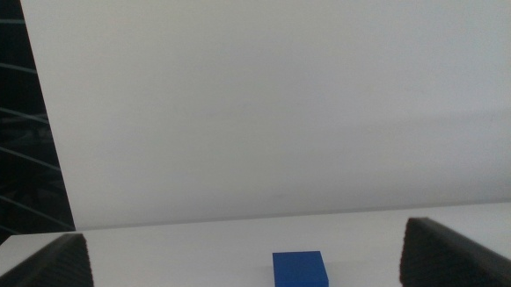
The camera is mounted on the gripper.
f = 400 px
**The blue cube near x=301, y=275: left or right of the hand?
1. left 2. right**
2. right

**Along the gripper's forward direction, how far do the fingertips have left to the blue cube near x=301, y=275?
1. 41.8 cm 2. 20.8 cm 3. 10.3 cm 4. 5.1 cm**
2. 20.8 cm

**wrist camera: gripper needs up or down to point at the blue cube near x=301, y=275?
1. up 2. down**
2. down

